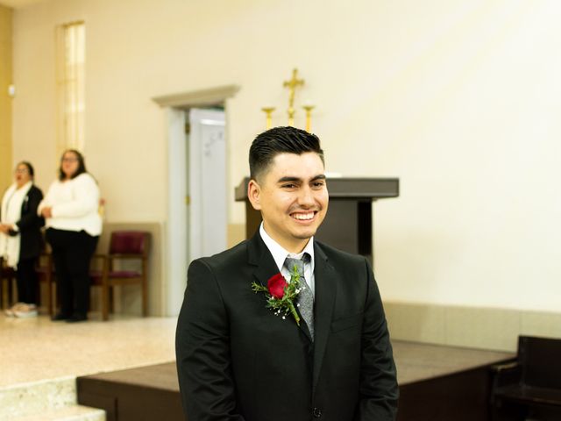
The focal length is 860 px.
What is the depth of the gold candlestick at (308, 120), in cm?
668.8
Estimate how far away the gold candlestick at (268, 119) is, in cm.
680.7
